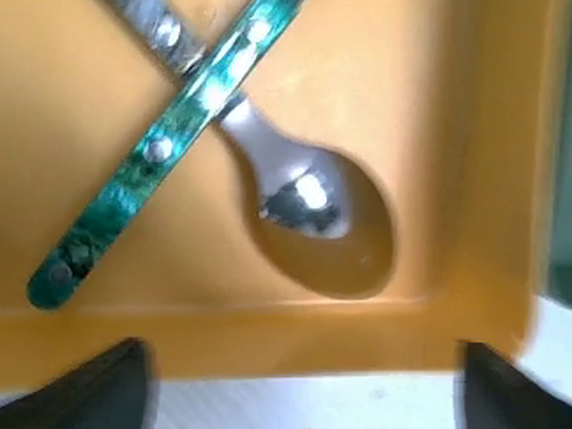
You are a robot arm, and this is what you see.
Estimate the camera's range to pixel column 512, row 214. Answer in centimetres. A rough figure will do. around 20 cm
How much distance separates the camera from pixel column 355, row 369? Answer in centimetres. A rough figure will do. around 20 cm
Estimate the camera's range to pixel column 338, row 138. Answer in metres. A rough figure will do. around 0.24 m
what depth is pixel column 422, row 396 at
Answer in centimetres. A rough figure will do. around 26 cm
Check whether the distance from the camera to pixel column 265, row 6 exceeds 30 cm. nope
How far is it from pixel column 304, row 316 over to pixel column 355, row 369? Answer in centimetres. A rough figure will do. around 4 cm
